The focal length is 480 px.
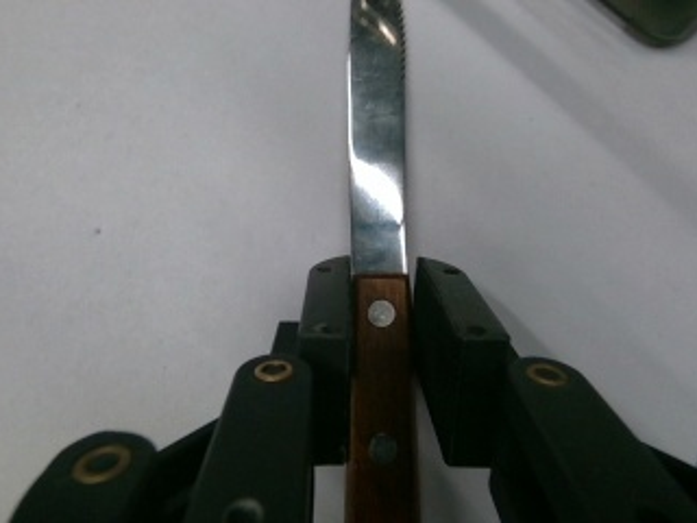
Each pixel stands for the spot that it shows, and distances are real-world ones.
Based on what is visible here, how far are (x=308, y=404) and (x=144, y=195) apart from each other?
0.078 metres

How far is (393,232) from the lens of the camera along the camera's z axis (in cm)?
10.2

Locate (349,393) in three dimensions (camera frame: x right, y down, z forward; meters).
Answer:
(0.000, 0.020, 0.073)

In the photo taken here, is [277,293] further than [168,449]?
Yes

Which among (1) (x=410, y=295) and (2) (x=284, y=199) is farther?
(2) (x=284, y=199)

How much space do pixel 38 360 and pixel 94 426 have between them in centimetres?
2.0

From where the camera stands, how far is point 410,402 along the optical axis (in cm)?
8.7

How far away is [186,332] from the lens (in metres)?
0.107

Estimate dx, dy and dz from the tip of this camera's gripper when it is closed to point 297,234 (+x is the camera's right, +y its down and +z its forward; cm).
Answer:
(-1.8, -1.3, 0.1)

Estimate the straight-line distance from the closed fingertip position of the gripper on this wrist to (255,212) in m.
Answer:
0.034

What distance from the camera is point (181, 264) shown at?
11.1cm

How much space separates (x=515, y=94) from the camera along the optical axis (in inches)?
4.98

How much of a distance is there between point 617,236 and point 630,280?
11 mm

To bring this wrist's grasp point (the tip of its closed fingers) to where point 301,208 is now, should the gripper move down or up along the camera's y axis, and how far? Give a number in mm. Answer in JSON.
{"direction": "up", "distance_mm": 20}

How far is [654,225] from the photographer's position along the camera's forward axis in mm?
118

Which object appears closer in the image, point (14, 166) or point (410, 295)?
point (410, 295)

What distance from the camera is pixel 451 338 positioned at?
7.4cm

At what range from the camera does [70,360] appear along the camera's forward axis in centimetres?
10.5

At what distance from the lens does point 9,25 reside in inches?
4.97

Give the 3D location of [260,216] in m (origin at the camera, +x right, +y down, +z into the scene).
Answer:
(-0.021, -0.011, 0.114)

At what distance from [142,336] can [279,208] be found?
44 mm

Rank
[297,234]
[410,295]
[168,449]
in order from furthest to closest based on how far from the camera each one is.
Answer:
[297,234] > [410,295] > [168,449]

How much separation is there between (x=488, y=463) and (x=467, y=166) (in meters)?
0.074

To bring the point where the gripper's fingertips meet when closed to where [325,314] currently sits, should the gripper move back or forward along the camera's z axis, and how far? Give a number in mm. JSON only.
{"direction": "back", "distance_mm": 36}

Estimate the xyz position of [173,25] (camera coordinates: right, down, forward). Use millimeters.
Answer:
(-48, -64, 127)

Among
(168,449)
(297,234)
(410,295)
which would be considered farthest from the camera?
(297,234)

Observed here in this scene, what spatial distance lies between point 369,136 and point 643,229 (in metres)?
0.072
